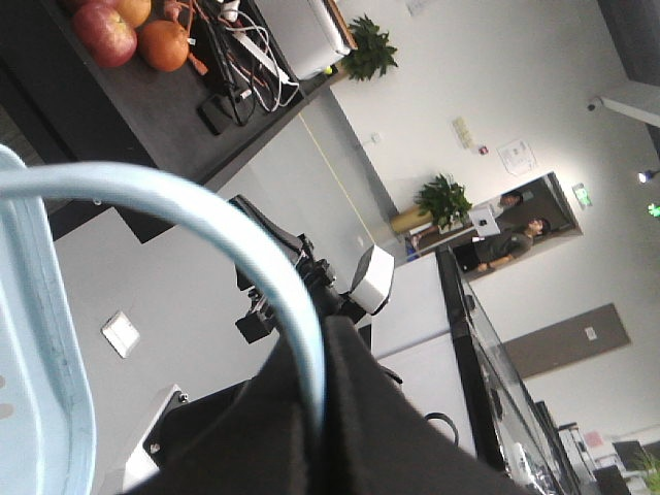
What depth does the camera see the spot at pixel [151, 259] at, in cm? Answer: 201.4
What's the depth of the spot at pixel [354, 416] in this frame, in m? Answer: 0.078
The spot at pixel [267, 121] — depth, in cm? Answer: 158.6
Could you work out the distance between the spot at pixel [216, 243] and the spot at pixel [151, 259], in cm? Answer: 203.5
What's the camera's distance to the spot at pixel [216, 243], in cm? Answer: 8.7
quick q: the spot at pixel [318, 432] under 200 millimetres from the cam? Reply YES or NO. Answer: YES
